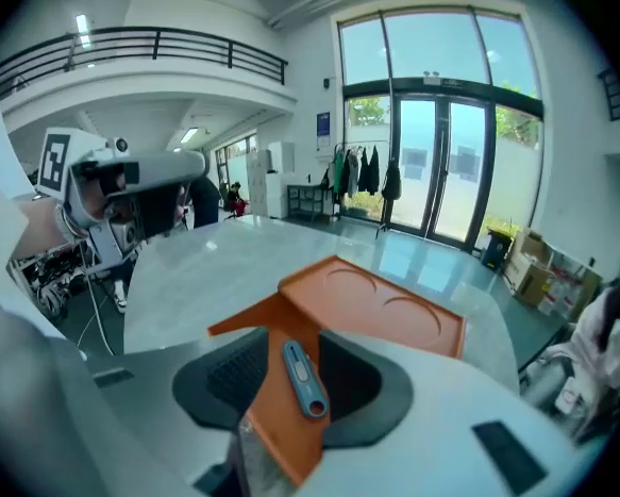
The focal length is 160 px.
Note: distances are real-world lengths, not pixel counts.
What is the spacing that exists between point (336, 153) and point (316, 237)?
2770mm

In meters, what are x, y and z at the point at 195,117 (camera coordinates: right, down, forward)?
(-2.494, -2.971, 2.494)

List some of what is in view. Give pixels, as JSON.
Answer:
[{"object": "knife", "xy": [302, 374]}]

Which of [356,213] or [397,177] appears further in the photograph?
[356,213]

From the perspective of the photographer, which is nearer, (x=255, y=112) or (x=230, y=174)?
(x=255, y=112)

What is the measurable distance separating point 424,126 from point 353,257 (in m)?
3.02

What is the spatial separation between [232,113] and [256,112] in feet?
1.98

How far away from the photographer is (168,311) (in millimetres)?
249

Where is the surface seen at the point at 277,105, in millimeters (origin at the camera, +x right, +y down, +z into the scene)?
(-601, -2836, 2549)

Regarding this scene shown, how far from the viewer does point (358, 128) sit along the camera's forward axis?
2.55 m

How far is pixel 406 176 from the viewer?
2468 mm

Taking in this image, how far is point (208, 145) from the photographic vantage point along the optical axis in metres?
5.04

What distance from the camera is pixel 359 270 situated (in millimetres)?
278

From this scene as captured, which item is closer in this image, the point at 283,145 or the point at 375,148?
the point at 375,148

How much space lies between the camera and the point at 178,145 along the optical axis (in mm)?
3683

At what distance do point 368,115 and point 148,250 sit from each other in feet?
11.48

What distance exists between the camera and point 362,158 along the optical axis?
2.44 meters

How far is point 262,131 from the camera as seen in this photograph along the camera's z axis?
3553mm
